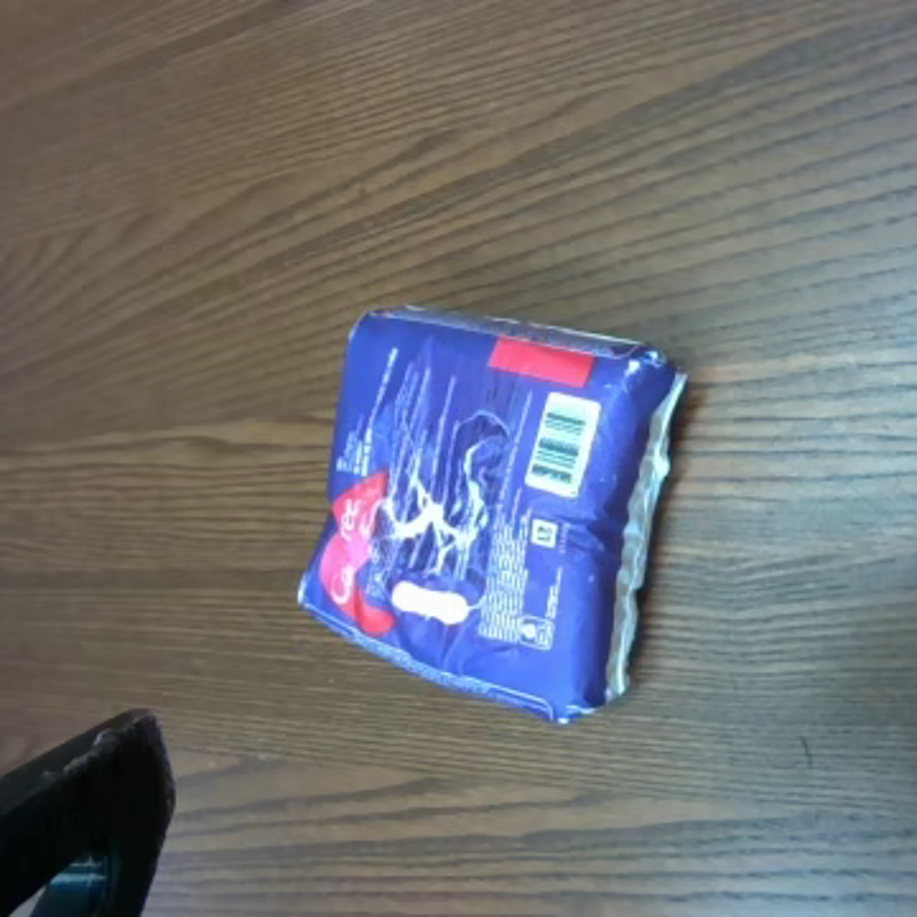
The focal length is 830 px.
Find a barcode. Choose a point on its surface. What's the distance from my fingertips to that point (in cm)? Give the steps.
Where the fingertips would meet: at (561, 758), depth ≈ 9.5 cm
Barcode: at (556, 467), depth ≈ 27.9 cm
Ahead = object depth - fingertip depth = 27.9 - 9.5 = 18.4 cm
Right of the fingertips ≈ -0.2 cm
Down from the fingertips ≈ -3.0 cm
Straight-line distance = √(ahead² + right² + down²) = √(18.4² + (-0.2)² + (-3.0)²) = 18.6 cm
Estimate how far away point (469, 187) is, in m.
0.366
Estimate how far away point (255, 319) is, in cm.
41.3
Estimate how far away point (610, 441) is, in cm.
27.6
